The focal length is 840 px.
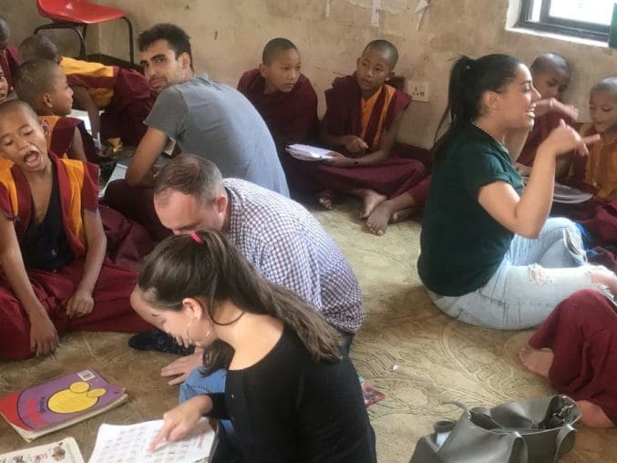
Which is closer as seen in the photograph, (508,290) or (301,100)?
(508,290)

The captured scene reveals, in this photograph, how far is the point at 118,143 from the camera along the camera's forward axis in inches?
185

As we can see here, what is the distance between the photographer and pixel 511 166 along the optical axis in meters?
2.99

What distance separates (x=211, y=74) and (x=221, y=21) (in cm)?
40

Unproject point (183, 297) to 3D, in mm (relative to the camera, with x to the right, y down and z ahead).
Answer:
(-244, 129, 1638)

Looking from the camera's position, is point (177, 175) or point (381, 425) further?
point (381, 425)

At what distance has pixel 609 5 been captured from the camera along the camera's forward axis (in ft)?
13.9

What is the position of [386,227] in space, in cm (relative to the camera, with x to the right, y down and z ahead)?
(38, -2, 415)

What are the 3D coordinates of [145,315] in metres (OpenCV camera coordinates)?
(-0.56, 0.29, 2.86)

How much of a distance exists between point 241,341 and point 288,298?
129mm

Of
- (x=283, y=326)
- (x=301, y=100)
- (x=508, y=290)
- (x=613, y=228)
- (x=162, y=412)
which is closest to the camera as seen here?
(x=283, y=326)

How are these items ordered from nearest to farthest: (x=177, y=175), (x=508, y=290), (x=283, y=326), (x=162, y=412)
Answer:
(x=283, y=326) → (x=177, y=175) → (x=162, y=412) → (x=508, y=290)

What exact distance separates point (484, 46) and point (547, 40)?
33cm

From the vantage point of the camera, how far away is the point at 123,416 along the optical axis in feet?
8.40

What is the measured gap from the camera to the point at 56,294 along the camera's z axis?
299cm

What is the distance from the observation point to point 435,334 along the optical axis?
3168mm

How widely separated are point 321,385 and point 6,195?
65.7 inches

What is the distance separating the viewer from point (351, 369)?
5.75ft

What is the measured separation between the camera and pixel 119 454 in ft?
6.42

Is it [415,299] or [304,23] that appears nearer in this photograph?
[415,299]

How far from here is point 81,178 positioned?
10.2ft

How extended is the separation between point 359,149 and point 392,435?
7.31ft

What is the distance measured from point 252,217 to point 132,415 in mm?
770
